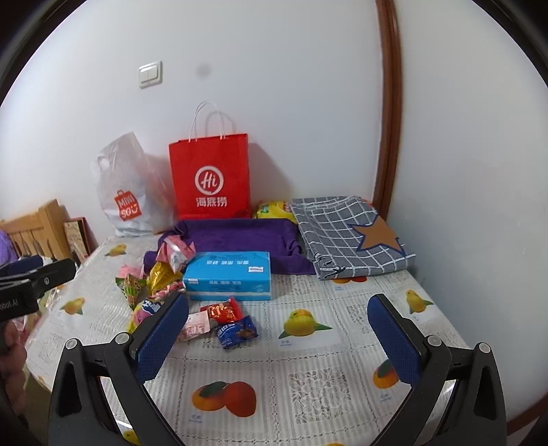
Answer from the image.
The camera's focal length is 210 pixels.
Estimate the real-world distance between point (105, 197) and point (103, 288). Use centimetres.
Best guess: 31.9 centimetres.
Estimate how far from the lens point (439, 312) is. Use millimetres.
I'd estimate 315 millimetres.
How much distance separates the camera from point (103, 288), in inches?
13.9 inches, roughly.
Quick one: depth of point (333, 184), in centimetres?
71.4 centimetres, roughly.
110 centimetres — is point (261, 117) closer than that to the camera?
yes
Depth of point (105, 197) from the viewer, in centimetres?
Approximately 50.1 centimetres.
